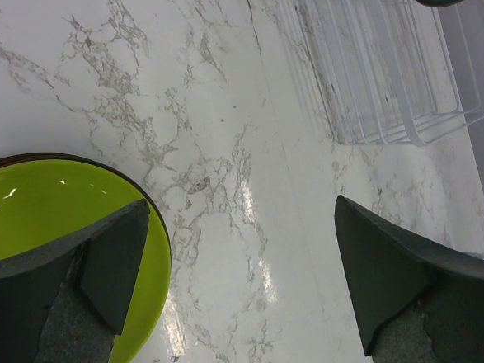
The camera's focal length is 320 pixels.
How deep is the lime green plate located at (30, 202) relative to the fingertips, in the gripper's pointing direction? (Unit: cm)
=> Roughly 4 cm.
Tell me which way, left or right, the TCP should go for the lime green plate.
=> Left.
